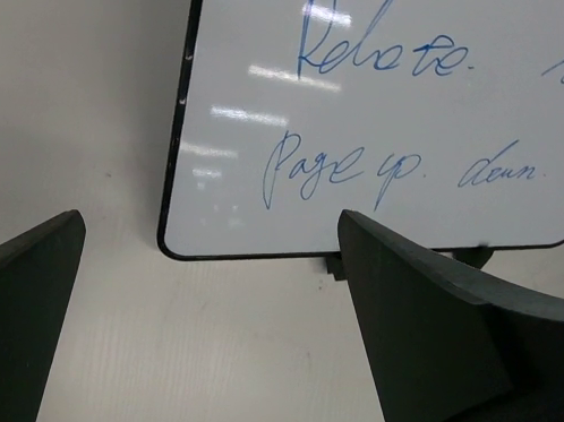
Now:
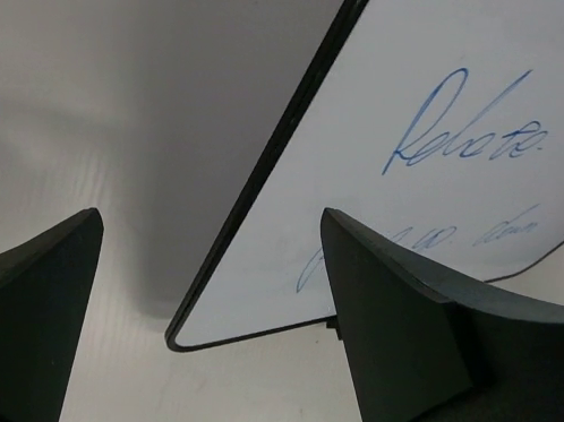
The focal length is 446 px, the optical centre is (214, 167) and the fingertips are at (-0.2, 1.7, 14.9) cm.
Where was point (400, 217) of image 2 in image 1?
[343, 133]
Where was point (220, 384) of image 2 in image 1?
[222, 309]
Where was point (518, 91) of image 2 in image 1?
[399, 2]
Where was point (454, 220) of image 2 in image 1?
[415, 149]
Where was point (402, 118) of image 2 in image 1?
[291, 24]
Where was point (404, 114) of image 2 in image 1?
[292, 21]
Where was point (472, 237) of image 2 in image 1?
[452, 175]
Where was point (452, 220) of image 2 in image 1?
[413, 148]
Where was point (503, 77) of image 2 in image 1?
out of view
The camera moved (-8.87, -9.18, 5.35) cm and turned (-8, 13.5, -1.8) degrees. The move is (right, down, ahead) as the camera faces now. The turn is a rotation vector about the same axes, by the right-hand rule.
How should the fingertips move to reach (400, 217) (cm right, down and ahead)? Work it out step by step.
In image 1: (343, 133)
Lens distortion: small
Corrected for the turn = (343, 133) rotated by (8, -13.5, 1.8) degrees = (238, 74)
Disparity in x = 238 − 400 = -162 px
Pixels from centre = 238 − 214 = 24 px
Depth = (focal length × move right − pixels from centre × move ahead) ÷ disparity = (446 × (-8.87) − 24 × 5.35) ÷ (-162) = (-3956.02 − 128.4) ÷ (-162) = -4084.42 ÷ (-162) = 25.2 cm
Right of the camera = (x − centre x) × depth ÷ focal length = (400 − 214) × 25.2 ÷ 446 = 10.5 cm
Down from the camera = (y − centre y) × depth ÷ focal length = (217 − 167) × 25.2 ÷ 446 = 2.8 cm
From the fingertips = (right, down, depth) − fingertips = (10.5, 2.8, 25.2) − (-0.2, 1.7, 14.9) = (10.7, 1.1, 10.3) cm
Between the fingers? no
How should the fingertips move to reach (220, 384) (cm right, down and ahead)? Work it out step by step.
In image 1: (222, 309)
Lens distortion: small
Corrected for the turn = (222, 309) rotated by (8, -13.5, 1.8) degrees = (113, 244)
Disparity in y = 244 − 384 = -140 px
Pixels from centre = 244 − 167 = 77 px
Depth = (focal length × move down − pixels from centre × move ahead) ÷ disparity = (446 × (-9.18) − 77 × 5.35) ÷ (-140) = (-4094.28 − 411.95) ÷ (-140) = -4506.23 ÷ (-140) = 32.2 cm
Right of the camera = (x − centre x) × depth ÷ focal length = (220 − 214) × 32.2 ÷ 446 = 0.4 cm
Down from the camera = (y − centre y) × depth ÷ focal length = (384 − 167) × 32.2 ÷ 446 = 15.7 cm
From the fingertips = (right, down, depth) − fingertips = (0.4, 15.7, 32.2) − (-0.2, 1.7, 14.9) = (0.6, 14.0, 17.3) cm
Between the fingers? no
